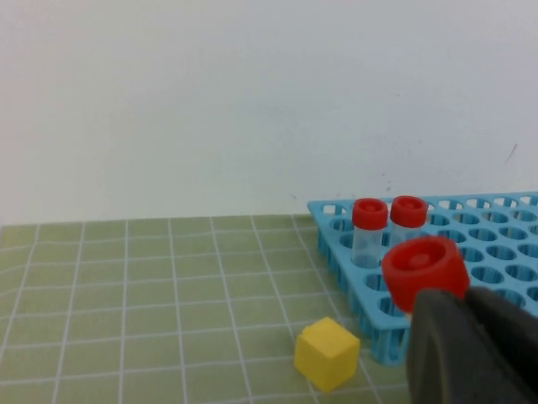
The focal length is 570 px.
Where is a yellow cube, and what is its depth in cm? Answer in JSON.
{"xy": [327, 351], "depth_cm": 44.0}
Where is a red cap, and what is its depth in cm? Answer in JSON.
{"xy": [370, 213], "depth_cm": 49.3}
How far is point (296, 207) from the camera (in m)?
0.713
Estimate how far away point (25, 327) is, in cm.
51.4
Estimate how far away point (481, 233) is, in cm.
59.1
